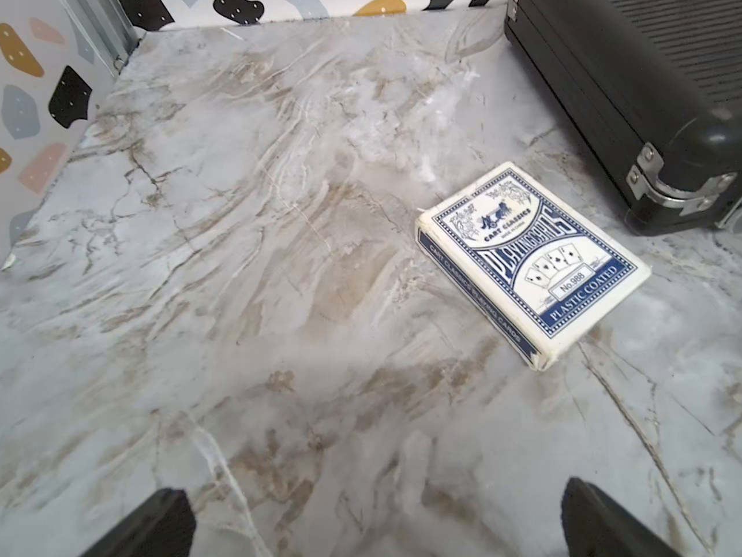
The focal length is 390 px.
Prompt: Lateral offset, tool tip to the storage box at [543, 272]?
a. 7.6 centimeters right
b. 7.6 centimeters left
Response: a

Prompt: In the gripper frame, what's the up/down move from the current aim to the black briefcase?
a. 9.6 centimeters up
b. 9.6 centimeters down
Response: a

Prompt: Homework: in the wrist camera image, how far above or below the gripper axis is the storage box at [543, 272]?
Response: 1.2 centimeters up.

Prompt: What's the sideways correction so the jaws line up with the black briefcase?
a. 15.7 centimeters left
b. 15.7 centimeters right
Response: b

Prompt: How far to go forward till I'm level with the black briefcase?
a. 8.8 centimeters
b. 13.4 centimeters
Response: b

